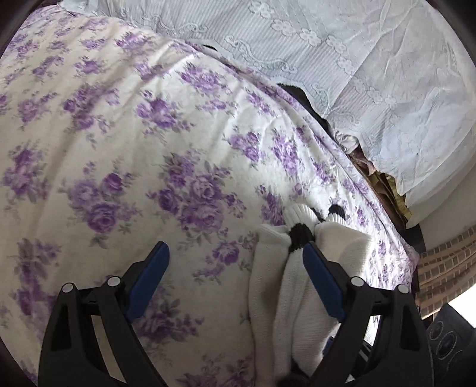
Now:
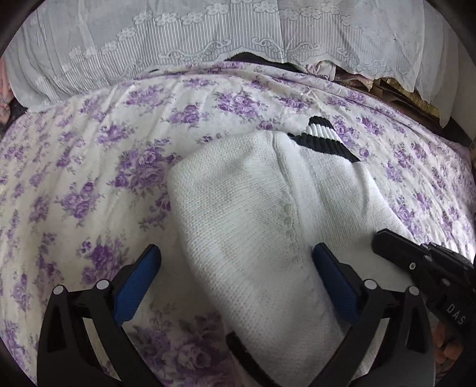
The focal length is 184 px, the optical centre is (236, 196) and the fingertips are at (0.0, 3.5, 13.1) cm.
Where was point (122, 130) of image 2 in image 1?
[171, 115]
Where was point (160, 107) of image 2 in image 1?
[222, 114]
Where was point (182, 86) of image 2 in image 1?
[245, 97]
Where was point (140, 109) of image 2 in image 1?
[197, 97]
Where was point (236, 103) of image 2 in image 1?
[285, 153]
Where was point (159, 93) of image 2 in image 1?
[220, 90]
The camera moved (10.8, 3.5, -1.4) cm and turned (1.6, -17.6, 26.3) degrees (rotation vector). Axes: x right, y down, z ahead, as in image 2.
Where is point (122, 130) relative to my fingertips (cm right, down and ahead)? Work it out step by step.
Match in image 1: (171, 115)
Lens distortion: too large to triangulate
Depth ~ 19.4 cm
Right of the camera ~ -14.7 cm
Down from the camera ~ -8.5 cm
From the fingertips = (right, down, depth) - fingertips = (-14.7, -8.5, 19.4) - (0.0, 3.5, 13.1) = (-14.7, -12.0, 6.3) cm
Between the fingers? no
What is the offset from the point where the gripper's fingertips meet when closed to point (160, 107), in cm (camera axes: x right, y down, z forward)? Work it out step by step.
Match in image 1: (222, 114)
Lens distortion: too large to triangulate
Depth ~ 21.6 cm
Right of the camera ~ -10.4 cm
Down from the camera ~ -12.2 cm
From the fingertips = (right, down, depth) - fingertips = (-10.4, -12.2, 21.6) - (0.0, 3.5, 13.1) = (-10.4, -15.7, 8.5) cm
Between the fingers? no
